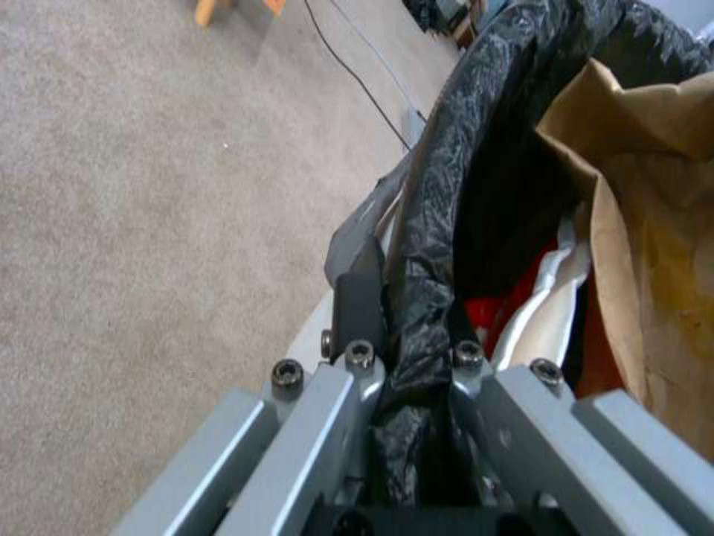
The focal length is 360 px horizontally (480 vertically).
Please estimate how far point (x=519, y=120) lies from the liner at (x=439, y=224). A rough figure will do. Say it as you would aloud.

seven centimetres

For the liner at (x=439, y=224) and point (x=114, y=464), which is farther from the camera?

point (x=114, y=464)

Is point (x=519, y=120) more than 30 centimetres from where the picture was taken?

nope

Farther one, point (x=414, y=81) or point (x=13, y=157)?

point (x=414, y=81)

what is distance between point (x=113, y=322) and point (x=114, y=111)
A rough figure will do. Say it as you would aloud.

thirty centimetres

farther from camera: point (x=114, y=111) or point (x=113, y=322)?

point (x=114, y=111)

